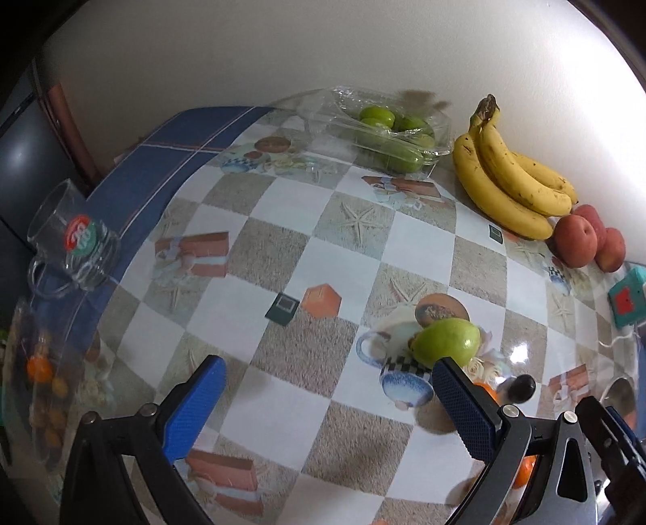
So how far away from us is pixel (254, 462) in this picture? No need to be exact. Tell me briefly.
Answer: It's about 14 centimetres away.
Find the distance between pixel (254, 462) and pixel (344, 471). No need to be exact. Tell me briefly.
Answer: I get 7 centimetres.
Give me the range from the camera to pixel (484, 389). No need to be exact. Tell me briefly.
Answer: That's 8 centimetres.
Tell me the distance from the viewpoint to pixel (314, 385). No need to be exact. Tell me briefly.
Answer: Looks like 17 centimetres.
